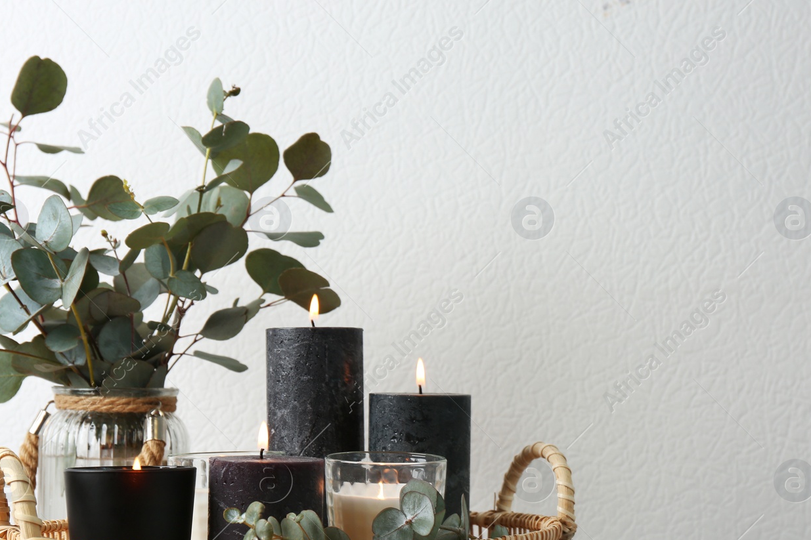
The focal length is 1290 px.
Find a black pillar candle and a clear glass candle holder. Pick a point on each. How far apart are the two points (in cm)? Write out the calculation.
Black pillar candle: at (315, 390), depth ≈ 93.3 cm
Clear glass candle holder: at (373, 486), depth ≈ 85.2 cm
Offset across the image ≈ 7.5 cm
Depth offset = 93.3 − 85.2 = 8.1 cm
Distance = √(offset across the image² + depth offset²) = √(7.5² + 8.1²) = 11.0 cm
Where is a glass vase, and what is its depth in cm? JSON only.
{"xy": [96, 439], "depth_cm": 98.9}
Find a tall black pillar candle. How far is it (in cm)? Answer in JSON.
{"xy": [427, 432], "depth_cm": 92.9}
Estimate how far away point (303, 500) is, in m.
0.832
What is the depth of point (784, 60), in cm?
122.2
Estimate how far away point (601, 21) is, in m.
1.232
